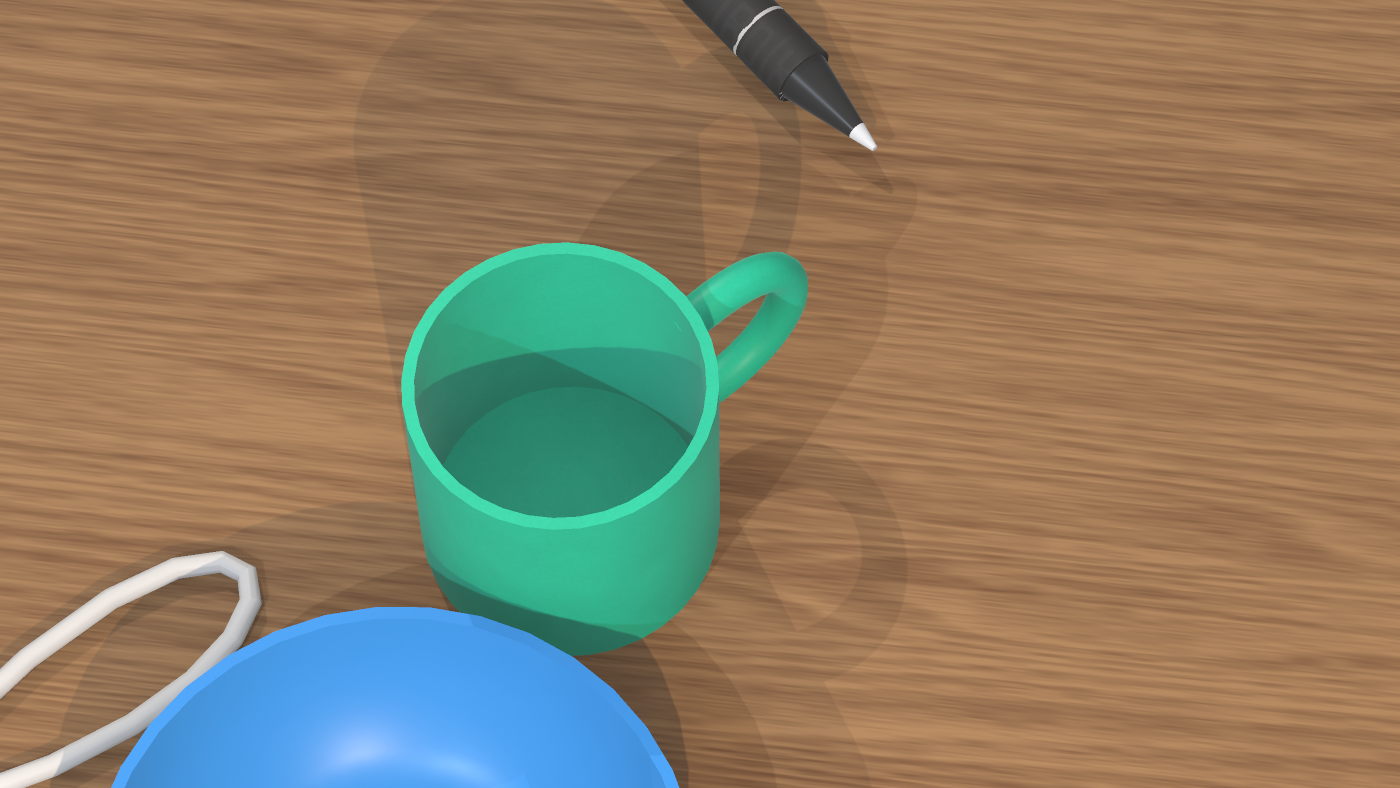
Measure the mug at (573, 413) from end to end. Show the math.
Physical span ≈ 9.7 cm
Opposite edges: (498, 621), (631, 257)
Span in the image = √((631 − 498)² + (621 − 257)²) = 388 px
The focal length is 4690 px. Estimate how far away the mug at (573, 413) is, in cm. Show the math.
Depth = focal length × physical span ÷ span in the image = 4690 × 9.7 ÷ 388 = 117.2 cm
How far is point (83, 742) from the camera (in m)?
1.144
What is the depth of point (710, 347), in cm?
110.9
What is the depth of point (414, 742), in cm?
113.9
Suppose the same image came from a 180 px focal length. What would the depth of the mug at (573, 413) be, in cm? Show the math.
Depth = focal length × physical span ÷ span in the image = 180 × 9.7 ÷ 388 = 4.5 cm
